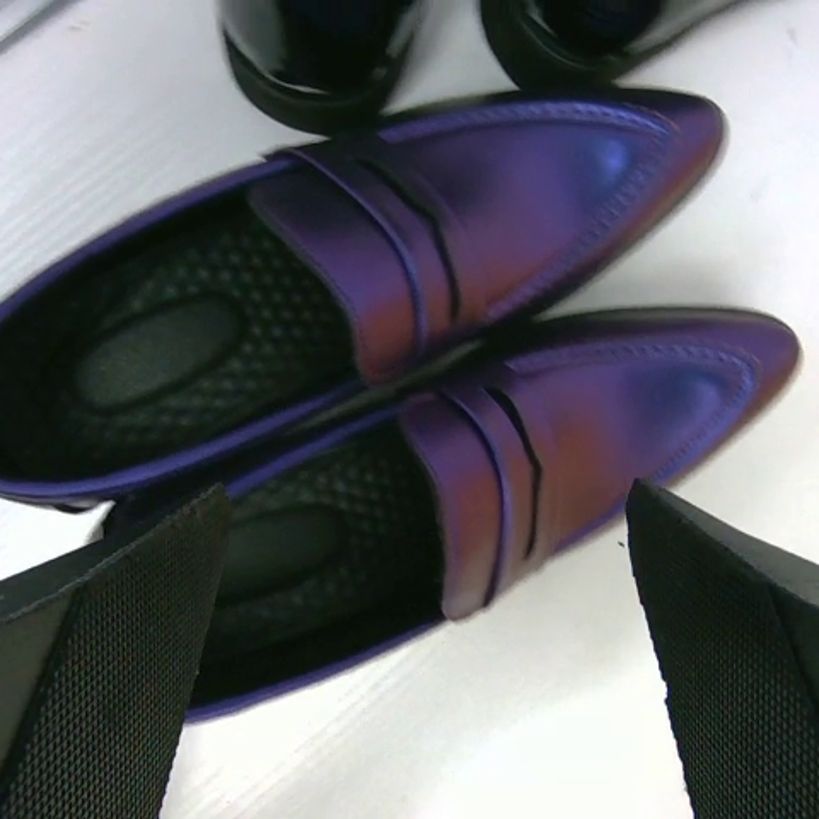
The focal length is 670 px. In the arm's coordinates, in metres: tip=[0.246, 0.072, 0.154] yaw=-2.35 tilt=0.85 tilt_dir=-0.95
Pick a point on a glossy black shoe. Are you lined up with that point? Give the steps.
Glossy black shoe: pixel (319, 63)
Spot straight below the gripper: (367, 446)
Gap right in the image ~ -0.018 m
Gap up in the image ~ 0.134 m
Image right, in the arm's axes = (cos(yaw), sin(yaw)) = (cos(-2.35), sin(-2.35)) = (-0.703, -0.711)
Image up, in the arm's axes = (-sin(yaw), cos(yaw)) = (0.711, -0.703)
Move = gap right * image right + gap up * image up = -0.018 * (-0.703, -0.711) + 0.134 * (0.711, -0.703) = (0.108, -0.081) m
New position = tip + move = (0.246, 0.072) + (0.108, -0.081) = (0.354, -0.009) m
Length of the move = sqrt(0.108**2 + (-0.081)**2) = 0.135 m
Lined up (within 0.02 m)? 0.135 >= 0.02, so no
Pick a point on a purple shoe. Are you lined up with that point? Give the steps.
Purple shoe: pixel (383, 524)
Spot straight below the gripper: (367, 446)
Gap right in the image ~ 0.007 m
Gap up in the image ~ -0.033 m
Image right, in the arm's axes = (cos(yaw), sin(yaw)) = (cos(-2.35), sin(-2.35)) = (-0.703, -0.711)
Image up, in the arm's axes = (-sin(yaw), cos(yaw)) = (0.711, -0.703)
Move = gap right * image right + gap up * image up = 0.007 * (-0.703, -0.711) + (-0.033) * (0.711, -0.703) = (-0.028, 0.018) m
New position = tip + move = (0.246, 0.072) + (-0.028, 0.018) = (0.218, 0.090) m
Length of the move = sqrt((-0.028)**2 + 0.018**2) = 0.033 m
Lined up (within 0.02 m)? 0.033 >= 0.02, so no
